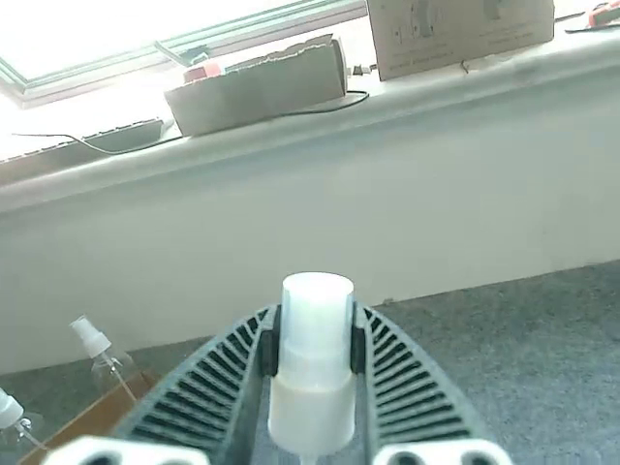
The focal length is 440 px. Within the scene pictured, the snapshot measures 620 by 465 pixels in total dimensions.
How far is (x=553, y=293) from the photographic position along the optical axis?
19.93 inches

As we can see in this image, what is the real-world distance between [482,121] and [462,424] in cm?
43.5

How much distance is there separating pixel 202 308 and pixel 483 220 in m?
0.375

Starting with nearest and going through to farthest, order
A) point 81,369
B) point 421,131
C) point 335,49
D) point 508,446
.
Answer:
point 508,446 → point 335,49 → point 421,131 → point 81,369

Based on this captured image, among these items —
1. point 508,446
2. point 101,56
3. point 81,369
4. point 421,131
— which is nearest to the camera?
point 508,446

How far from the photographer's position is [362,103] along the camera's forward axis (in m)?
0.435

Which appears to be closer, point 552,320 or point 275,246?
point 552,320

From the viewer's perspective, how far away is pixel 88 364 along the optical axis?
615mm

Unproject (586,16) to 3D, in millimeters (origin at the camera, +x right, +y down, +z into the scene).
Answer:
(284, -231, 466)

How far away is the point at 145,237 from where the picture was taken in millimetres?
541

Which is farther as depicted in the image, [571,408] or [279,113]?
[279,113]

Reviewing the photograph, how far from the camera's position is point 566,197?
1.635 ft

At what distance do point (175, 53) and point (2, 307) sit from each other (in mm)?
515

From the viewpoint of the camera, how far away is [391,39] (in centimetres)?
45.8

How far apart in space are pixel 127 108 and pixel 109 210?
420 millimetres

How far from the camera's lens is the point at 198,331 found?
0.602 metres

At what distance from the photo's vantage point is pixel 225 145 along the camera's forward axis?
0.455 m

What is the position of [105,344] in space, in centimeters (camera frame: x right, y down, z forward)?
(-21.8, 11.3, 44.2)

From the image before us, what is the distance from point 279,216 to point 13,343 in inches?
17.37

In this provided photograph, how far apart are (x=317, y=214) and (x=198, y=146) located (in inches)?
6.09

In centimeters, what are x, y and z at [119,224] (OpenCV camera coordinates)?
(-24.6, -1.0, 53.4)

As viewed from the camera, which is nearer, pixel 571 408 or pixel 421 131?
pixel 571 408

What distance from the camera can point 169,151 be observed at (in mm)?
461
